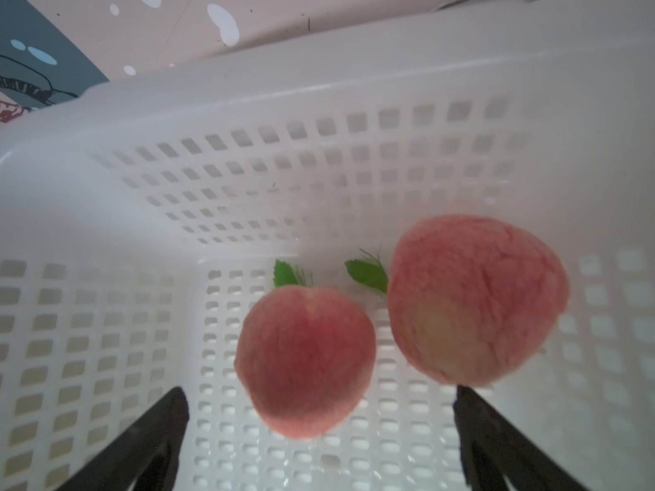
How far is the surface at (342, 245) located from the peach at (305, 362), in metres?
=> 0.08 m
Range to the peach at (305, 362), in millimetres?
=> 100 mm
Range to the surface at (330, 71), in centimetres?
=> 8 cm
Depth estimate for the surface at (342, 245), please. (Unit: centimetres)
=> 17 cm
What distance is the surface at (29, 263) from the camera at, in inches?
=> 4 in
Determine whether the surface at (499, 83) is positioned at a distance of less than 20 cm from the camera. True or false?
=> true
